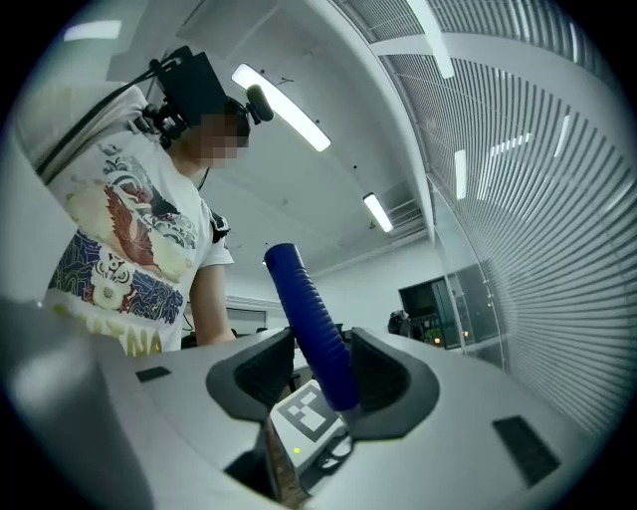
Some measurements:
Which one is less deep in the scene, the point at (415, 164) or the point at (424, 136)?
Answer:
the point at (424, 136)
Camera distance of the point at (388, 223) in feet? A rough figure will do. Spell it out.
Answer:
nine feet
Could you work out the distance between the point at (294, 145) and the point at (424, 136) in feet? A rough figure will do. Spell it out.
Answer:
six feet
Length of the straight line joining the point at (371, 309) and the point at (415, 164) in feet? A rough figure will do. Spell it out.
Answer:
eleven feet
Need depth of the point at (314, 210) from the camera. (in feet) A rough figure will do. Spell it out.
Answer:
eleven feet
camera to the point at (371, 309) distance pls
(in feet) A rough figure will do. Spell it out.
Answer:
twelve feet
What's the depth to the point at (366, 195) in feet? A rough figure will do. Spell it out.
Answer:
seven feet
